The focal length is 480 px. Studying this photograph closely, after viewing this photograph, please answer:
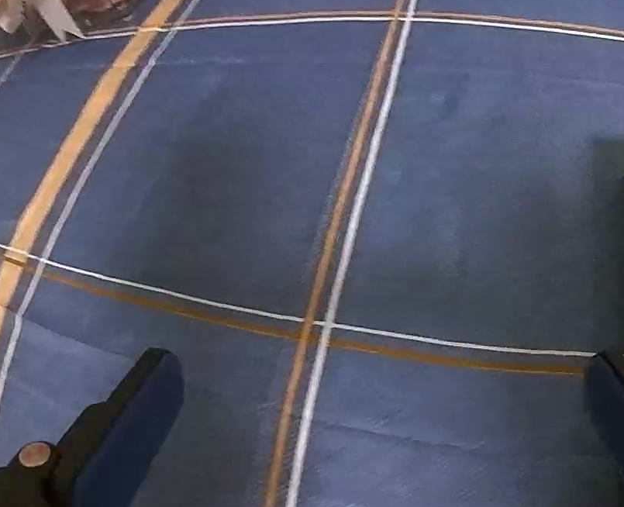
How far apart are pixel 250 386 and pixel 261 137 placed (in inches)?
5.75

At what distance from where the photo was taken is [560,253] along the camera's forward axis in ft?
0.666

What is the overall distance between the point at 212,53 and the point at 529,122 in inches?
9.22

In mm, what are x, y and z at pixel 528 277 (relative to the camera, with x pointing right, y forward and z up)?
(99, 202, -12)

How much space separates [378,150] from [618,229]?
134 mm

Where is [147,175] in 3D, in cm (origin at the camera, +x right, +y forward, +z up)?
(-10.6, 29.0, 4.8)

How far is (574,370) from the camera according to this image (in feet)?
0.586

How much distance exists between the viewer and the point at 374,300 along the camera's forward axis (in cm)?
21.8

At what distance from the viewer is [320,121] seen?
0.901ft

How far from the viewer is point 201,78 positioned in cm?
32.0

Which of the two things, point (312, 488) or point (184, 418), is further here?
point (184, 418)

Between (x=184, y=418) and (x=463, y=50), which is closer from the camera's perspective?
(x=184, y=418)

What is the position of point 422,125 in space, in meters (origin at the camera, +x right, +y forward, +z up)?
(0.061, 0.255, 0.072)

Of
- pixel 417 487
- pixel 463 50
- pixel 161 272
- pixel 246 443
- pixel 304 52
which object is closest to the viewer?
pixel 417 487

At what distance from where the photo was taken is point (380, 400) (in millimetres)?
196

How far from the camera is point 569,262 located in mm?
200

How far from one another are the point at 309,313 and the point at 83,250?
155mm

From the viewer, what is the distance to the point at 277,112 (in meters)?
0.286

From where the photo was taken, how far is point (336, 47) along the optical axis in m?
0.302

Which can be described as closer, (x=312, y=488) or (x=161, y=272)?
(x=312, y=488)

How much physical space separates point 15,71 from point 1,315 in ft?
0.979

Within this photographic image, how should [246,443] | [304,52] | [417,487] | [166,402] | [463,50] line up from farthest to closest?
[304,52]
[463,50]
[246,443]
[417,487]
[166,402]

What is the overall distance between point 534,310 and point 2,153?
42.4 centimetres
